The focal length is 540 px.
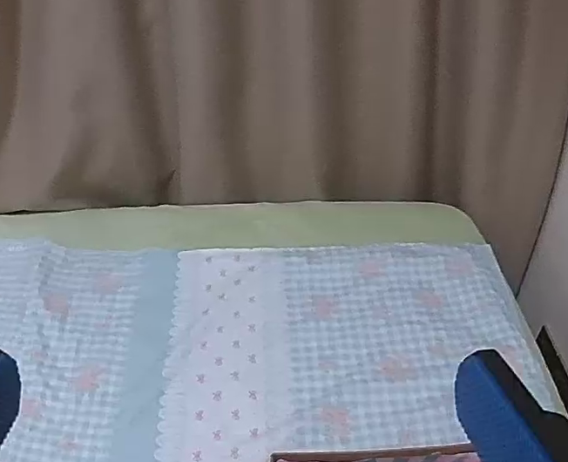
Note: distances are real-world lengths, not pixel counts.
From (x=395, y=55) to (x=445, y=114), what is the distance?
0.161m

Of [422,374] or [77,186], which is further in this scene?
[77,186]

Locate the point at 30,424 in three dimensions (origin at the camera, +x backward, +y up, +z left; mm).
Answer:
(-630, -265, 333)

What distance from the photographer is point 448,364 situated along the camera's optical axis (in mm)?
722

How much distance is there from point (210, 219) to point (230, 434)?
459 millimetres

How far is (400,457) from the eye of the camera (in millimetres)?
523

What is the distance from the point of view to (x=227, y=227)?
0.983 metres

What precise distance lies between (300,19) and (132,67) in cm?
31.3

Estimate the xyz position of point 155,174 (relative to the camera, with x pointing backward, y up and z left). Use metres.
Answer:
(-1.056, 0.112, 0.257)

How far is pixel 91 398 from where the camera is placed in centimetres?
67.3

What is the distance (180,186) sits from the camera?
1.078 m

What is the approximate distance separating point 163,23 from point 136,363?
22.70 inches

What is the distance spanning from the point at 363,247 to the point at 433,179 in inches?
10.34

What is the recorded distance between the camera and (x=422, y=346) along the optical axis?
752 mm

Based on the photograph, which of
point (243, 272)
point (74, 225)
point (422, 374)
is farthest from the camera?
point (74, 225)

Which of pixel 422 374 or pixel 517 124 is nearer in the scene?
pixel 422 374

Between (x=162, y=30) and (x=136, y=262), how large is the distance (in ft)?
1.355

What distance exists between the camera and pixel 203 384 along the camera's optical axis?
700mm

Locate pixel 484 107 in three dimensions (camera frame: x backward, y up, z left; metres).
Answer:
(-0.923, 0.220, -0.372)

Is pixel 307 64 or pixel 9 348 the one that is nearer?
pixel 9 348

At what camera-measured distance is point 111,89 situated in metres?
0.914

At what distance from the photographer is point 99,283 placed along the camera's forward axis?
2.760 ft

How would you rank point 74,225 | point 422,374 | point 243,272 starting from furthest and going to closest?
point 74,225
point 243,272
point 422,374
